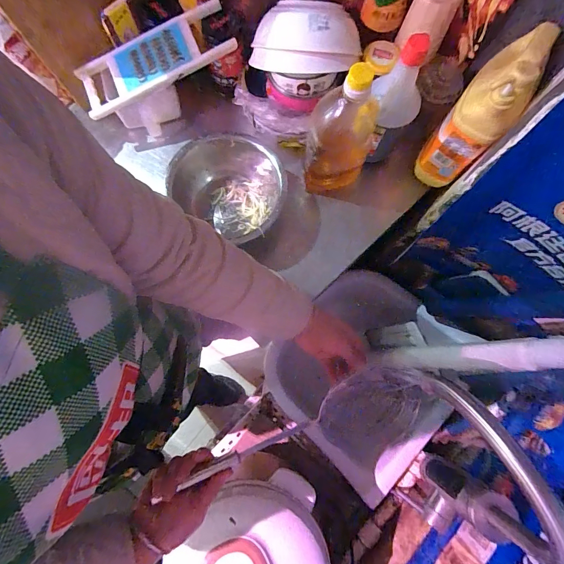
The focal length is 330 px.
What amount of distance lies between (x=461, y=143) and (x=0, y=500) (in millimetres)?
608

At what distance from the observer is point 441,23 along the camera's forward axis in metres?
0.48

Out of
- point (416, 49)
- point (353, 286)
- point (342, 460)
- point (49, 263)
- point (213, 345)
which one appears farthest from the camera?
point (213, 345)

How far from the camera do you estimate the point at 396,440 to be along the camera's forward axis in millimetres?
707

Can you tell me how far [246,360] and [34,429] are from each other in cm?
114.3

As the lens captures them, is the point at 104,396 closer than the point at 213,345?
Yes

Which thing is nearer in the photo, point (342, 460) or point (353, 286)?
point (342, 460)

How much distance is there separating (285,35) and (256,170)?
20.6cm

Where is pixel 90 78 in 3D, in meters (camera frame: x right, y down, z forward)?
(-0.329, -0.351, 0.553)

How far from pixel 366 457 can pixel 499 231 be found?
0.51 meters

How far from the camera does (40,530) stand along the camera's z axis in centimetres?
22.4

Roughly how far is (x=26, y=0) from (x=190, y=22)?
23.1 cm

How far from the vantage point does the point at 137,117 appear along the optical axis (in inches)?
23.69

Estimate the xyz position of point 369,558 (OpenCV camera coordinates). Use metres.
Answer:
(0.167, 0.529, 0.660)

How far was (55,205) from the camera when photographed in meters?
0.19

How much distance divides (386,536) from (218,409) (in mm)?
724

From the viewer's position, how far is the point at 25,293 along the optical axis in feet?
0.62

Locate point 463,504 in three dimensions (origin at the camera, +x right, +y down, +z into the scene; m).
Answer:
(0.245, 0.301, 0.469)

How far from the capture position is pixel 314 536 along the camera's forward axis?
0.53 m

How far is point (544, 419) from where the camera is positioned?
54.4 cm

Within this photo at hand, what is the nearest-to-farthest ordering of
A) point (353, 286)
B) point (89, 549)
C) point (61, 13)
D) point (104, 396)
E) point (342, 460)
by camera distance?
1. point (104, 396)
2. point (89, 549)
3. point (61, 13)
4. point (342, 460)
5. point (353, 286)

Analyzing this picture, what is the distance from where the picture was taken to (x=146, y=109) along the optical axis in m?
0.59

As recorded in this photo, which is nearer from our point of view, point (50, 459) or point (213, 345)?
point (50, 459)
